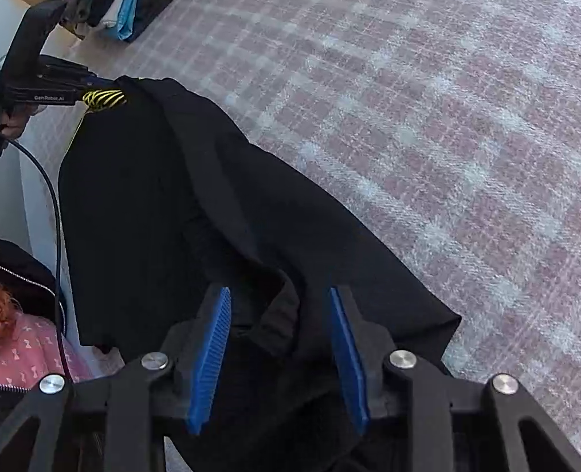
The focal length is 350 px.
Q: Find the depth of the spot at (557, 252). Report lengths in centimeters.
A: Approx. 13.8 cm
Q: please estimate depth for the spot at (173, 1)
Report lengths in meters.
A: Approx. 0.403 m
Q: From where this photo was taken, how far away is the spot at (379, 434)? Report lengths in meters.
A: Approx. 0.068 m
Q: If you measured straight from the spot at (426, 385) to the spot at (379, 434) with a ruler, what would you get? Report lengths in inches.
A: Approx. 0.6 in
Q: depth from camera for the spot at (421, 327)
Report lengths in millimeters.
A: Approx. 156 mm
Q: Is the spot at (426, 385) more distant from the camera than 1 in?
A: Yes
